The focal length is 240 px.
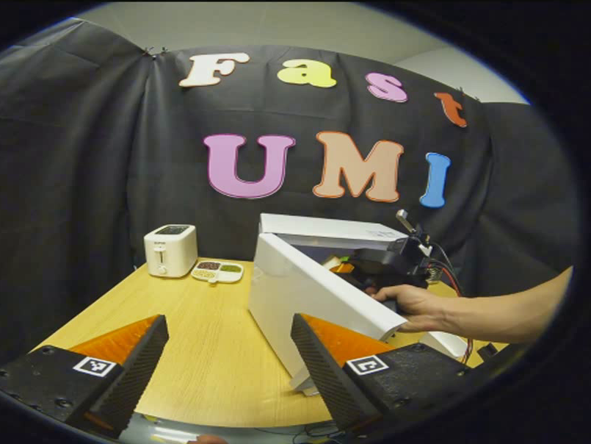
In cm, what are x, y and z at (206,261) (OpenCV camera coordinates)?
(-31.7, 16.3, 79.3)

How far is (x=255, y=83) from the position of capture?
705mm

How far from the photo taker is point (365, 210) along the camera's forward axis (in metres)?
0.868

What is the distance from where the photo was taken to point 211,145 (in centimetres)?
73.3

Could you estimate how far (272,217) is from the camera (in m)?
0.671

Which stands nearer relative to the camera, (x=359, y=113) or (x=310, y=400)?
(x=310, y=400)

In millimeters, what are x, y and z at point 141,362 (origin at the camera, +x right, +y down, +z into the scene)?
(-67, 77, 74)

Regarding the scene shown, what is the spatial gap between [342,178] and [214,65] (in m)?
0.680

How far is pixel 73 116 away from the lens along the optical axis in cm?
39.2

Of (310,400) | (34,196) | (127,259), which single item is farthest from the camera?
(127,259)

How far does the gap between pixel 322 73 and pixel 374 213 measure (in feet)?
2.081

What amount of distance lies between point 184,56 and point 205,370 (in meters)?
1.128

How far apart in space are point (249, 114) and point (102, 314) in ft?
2.675

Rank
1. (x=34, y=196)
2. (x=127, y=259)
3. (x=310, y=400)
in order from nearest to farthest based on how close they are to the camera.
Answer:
(x=310, y=400)
(x=34, y=196)
(x=127, y=259)

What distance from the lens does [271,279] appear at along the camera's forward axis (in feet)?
1.325

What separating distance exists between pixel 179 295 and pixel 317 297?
0.433 m

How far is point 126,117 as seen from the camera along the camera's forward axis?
608mm

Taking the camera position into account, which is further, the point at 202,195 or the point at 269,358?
the point at 202,195

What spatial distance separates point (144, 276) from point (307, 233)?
1.668ft

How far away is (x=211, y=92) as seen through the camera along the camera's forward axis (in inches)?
27.09

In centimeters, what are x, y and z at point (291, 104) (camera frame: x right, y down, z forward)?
(1.2, -47.0, 74.0)

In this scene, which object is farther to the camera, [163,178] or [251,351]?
[163,178]

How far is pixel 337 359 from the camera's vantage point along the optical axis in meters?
0.092
